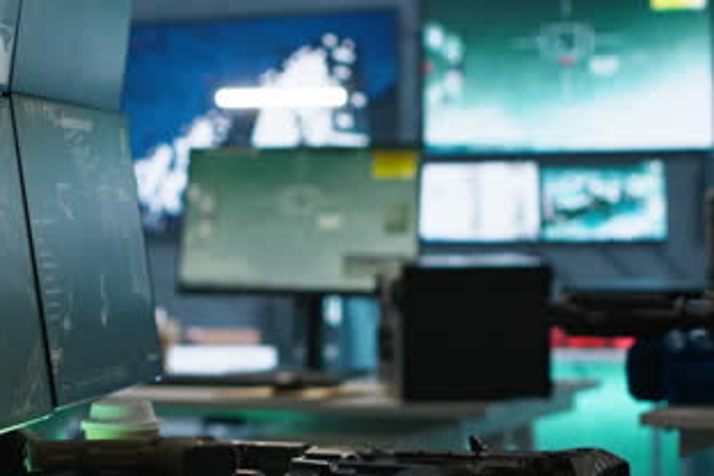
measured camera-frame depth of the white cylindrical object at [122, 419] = 106.1in.
